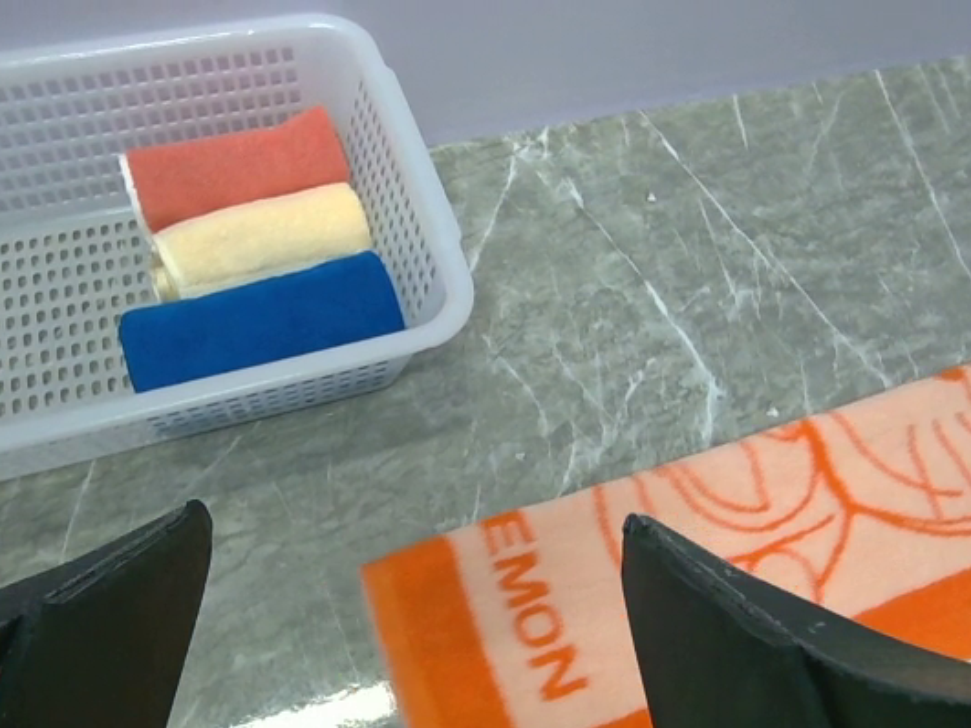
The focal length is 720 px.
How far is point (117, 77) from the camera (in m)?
0.44
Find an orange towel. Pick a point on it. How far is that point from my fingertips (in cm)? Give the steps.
Where the fingertips would meet: pixel (413, 529), depth ~ 14.9 cm
Orange towel: pixel (181, 182), depth ~ 44.2 cm
Ahead = object depth - fingertip depth = 44.2 - 14.9 = 29.3 cm
Right of the fingertips ~ -15.6 cm
Down from the fingertips ~ -18.0 cm
Total distance = sqrt(ahead**2 + right**2 + down**2) = sqrt(29.3**2 + (-15.6)**2 + (-18.0)**2) = 37.8 cm
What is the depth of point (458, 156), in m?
0.56
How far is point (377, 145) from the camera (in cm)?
44.4
